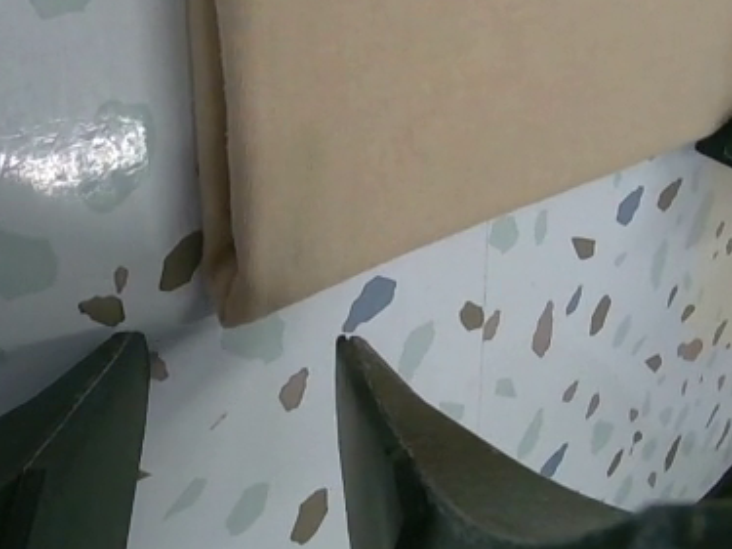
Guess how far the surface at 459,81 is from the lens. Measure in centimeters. 17.7 cm
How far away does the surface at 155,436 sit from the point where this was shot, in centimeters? 16.0 cm
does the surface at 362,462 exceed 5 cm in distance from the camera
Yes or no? yes
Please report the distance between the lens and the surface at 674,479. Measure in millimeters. 424 mm
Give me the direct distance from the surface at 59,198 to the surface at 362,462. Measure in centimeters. 7.0 cm
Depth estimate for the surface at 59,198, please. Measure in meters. 0.128 m
